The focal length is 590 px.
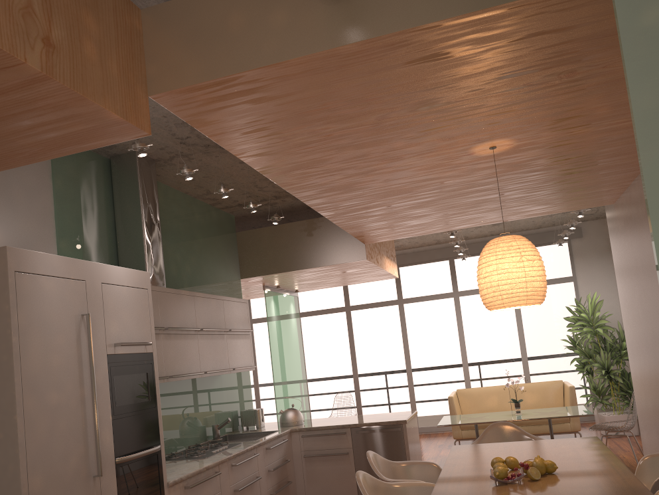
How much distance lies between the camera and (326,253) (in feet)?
22.2

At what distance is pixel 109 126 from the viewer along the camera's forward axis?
2447 millimetres

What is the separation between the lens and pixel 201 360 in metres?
5.01

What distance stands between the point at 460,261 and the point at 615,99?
24.7 ft

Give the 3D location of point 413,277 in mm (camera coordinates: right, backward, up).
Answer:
(1564, -10874, -558)

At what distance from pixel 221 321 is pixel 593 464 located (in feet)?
11.3

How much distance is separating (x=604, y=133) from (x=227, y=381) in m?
4.32

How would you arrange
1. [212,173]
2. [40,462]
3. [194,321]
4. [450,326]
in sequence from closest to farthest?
[40,462], [194,321], [212,173], [450,326]

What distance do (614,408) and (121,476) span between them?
820 centimetres

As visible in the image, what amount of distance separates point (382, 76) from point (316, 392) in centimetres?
911

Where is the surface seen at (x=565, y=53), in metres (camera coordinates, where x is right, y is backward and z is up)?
(1.04, -2.67, 0.85)

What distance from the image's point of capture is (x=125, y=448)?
10.9 feet

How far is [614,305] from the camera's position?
986 centimetres

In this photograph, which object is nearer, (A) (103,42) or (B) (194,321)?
(A) (103,42)

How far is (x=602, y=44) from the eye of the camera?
8.60 ft

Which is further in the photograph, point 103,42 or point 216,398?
point 216,398

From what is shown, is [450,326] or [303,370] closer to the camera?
[303,370]

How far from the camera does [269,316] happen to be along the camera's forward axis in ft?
25.6

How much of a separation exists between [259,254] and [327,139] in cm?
380

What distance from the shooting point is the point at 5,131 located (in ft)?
7.81

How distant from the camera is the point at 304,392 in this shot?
8.64 m

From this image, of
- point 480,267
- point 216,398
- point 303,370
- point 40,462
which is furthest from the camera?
point 303,370

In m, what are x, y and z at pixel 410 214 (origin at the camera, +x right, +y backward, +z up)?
(0.74, -5.44, 0.29)
